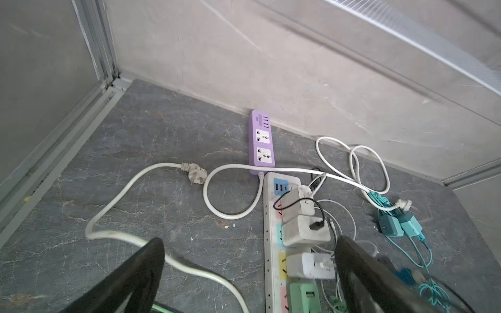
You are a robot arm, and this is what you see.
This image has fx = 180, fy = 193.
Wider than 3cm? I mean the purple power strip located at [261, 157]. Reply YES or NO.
YES
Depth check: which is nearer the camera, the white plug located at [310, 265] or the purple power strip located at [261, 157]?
white plug
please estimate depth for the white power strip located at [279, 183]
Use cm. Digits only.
36.3
